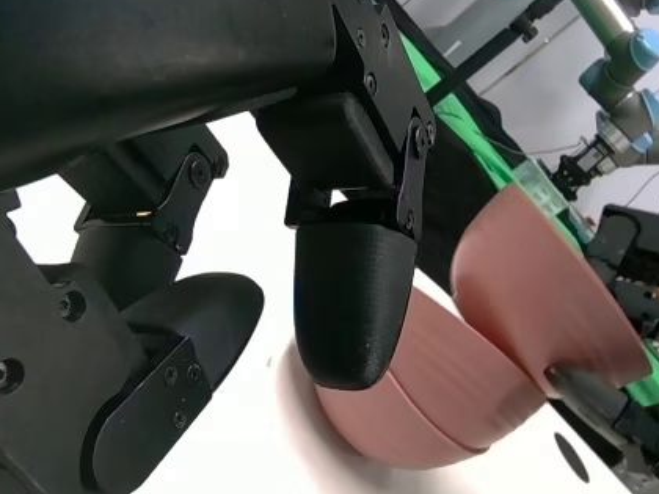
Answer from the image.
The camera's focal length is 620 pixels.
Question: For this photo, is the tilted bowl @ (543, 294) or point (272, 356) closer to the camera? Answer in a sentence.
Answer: That would be the tilted bowl @ (543, 294).

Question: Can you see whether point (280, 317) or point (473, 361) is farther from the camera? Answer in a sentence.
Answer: Point (280, 317), it's more distant.

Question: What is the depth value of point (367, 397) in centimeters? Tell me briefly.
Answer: Roughly 29.5 cm from the viewpoint.

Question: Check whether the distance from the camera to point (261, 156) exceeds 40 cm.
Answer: Yes

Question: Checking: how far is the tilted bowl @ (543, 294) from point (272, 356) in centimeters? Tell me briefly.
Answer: Straight line: 14.5 cm.

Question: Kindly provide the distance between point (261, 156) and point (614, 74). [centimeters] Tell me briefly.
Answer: Around 109.7 cm, point to point.

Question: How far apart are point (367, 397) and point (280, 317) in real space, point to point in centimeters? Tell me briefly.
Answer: Straight line: 9.1 cm.

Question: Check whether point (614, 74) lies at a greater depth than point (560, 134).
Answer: No

